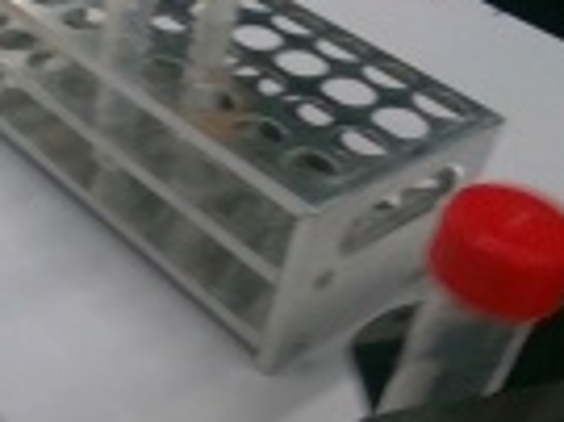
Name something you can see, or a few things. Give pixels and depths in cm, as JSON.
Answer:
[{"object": "held tube", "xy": [474, 327], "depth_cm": 14.1}]

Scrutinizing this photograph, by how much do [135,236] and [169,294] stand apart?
2.7 centimetres

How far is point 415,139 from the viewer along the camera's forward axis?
1.056 ft

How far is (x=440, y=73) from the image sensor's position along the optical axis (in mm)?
530

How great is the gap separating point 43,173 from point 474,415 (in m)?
0.278

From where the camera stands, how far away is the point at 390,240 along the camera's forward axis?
1.092 feet

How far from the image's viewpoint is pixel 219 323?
1.099 ft

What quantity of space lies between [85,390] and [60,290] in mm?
51

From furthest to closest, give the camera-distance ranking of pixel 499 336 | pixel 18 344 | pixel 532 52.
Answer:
pixel 532 52
pixel 18 344
pixel 499 336

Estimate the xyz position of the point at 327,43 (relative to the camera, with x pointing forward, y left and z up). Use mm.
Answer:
(372, -16, 64)

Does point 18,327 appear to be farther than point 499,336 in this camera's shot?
Yes

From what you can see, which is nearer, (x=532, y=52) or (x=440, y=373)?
(x=440, y=373)

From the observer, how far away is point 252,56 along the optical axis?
0.347 m

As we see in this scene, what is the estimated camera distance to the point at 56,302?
0.327 m

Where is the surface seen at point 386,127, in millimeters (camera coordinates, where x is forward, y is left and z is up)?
(326, -34, 28)

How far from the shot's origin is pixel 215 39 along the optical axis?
13.81 inches

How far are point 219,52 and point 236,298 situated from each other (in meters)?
0.093

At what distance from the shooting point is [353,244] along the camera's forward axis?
1.033 feet
